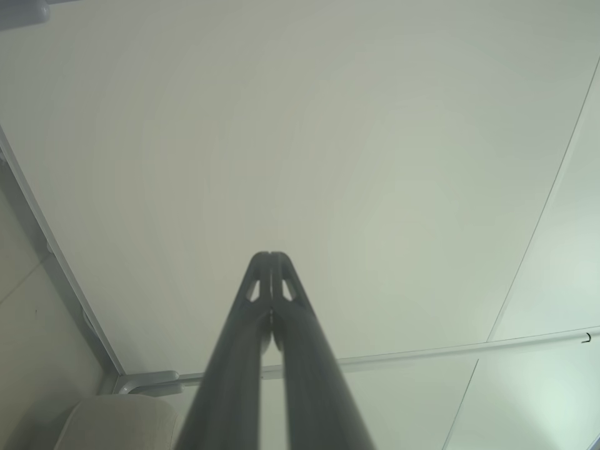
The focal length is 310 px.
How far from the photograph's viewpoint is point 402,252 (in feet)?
2.584

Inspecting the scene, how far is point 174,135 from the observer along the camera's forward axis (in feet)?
1.915

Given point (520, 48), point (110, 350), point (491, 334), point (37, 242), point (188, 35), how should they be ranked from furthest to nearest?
point (491, 334), point (110, 350), point (37, 242), point (520, 48), point (188, 35)

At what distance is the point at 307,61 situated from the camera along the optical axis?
1.828ft

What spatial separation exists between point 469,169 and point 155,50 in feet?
2.182

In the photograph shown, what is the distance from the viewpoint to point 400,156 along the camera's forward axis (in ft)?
2.177

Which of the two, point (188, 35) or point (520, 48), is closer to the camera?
point (188, 35)

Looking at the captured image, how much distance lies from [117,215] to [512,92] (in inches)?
33.40

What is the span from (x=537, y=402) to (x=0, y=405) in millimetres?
1684

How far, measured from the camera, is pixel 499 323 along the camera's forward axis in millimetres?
945

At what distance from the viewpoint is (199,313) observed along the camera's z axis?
81.5 centimetres

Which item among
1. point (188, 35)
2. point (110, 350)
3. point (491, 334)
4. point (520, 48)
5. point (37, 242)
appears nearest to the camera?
point (188, 35)

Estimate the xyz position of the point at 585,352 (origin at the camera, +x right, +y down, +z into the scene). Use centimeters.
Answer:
(96.5, 42.9, 103.2)

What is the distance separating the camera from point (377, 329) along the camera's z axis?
914mm

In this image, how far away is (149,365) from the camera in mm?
895

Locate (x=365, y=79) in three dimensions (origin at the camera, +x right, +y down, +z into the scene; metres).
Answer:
(0.122, -0.271, 0.585)

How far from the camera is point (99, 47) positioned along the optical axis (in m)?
0.497

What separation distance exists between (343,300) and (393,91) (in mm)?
527

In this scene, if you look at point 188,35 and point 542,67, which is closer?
point 188,35

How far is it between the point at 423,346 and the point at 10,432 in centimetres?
107.1

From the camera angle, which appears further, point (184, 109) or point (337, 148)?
point (337, 148)

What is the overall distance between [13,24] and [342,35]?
1.821 ft

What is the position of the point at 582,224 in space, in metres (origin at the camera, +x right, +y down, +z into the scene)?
(0.709, -0.001, 0.790)
